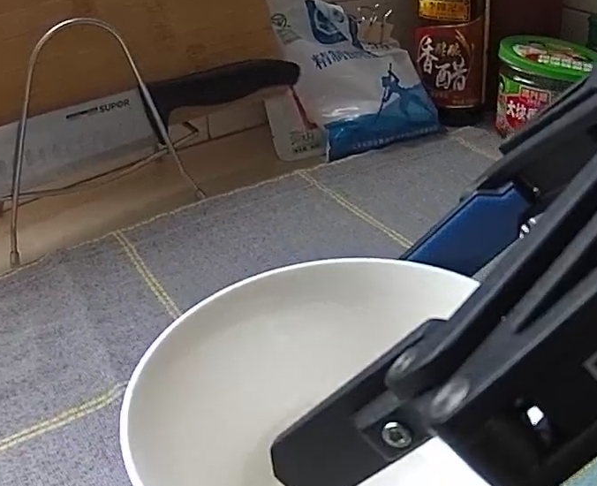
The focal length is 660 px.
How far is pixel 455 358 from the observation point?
3.63 inches

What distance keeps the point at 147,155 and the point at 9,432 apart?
9.59 inches

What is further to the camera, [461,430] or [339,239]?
[339,239]

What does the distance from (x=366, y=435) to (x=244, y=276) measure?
0.929 ft

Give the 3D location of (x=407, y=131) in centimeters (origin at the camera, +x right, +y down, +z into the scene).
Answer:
(9.0, -9.5, 54.6)

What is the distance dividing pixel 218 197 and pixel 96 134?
0.101 metres

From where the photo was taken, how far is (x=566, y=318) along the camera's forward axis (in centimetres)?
7.1

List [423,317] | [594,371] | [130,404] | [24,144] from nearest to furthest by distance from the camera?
[594,371] → [130,404] → [423,317] → [24,144]

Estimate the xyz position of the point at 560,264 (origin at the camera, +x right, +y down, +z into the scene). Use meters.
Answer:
(0.035, 0.002, 0.085)

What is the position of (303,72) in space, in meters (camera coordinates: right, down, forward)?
(0.003, -0.141, 0.533)

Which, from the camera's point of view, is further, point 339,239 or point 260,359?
point 339,239

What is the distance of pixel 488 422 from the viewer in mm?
75

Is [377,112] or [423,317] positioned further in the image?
[377,112]

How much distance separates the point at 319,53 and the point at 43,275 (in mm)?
282

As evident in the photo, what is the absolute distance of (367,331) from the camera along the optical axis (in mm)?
196

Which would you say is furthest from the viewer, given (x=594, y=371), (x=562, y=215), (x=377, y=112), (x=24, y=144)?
(x=377, y=112)

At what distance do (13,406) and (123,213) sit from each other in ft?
0.669

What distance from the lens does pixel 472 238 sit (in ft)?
0.618

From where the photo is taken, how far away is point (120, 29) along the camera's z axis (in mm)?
456

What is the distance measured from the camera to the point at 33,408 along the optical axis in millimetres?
303

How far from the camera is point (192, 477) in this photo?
15.6 centimetres

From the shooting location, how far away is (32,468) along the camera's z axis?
269 millimetres
